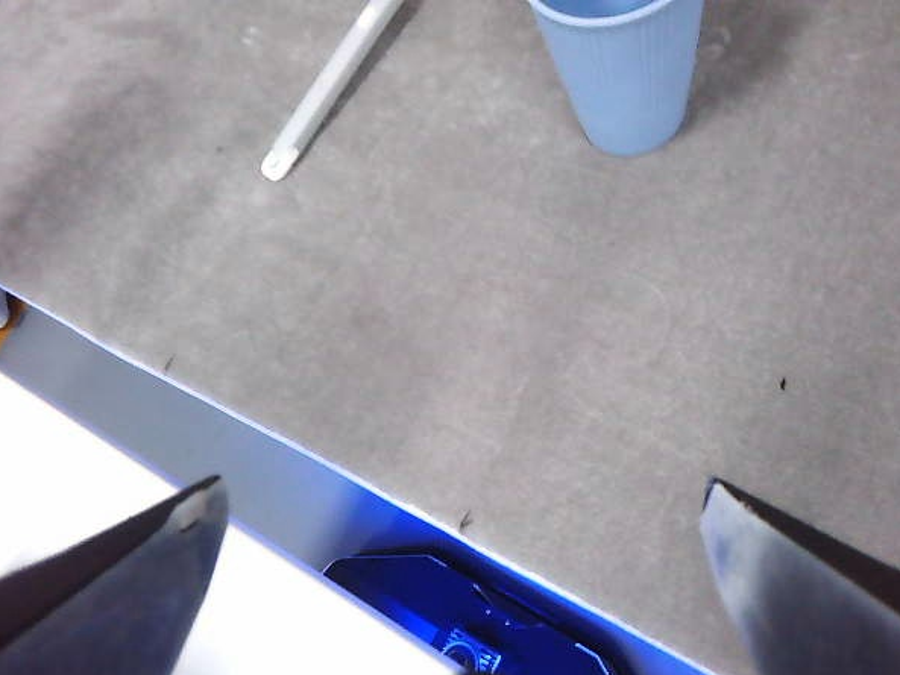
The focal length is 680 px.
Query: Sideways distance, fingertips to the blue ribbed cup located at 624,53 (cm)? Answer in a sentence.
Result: The horizontal offset in the image from the tool tip to the blue ribbed cup located at 624,53 is 6.7 cm to the right.
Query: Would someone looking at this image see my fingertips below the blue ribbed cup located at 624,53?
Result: Yes.
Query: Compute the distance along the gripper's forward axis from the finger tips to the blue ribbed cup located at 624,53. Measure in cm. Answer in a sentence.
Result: Looking down the gripper's axis, the fingertips are behind the blue ribbed cup located at 624,53 by 20.7 cm.
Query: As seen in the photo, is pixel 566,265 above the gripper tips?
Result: Yes.
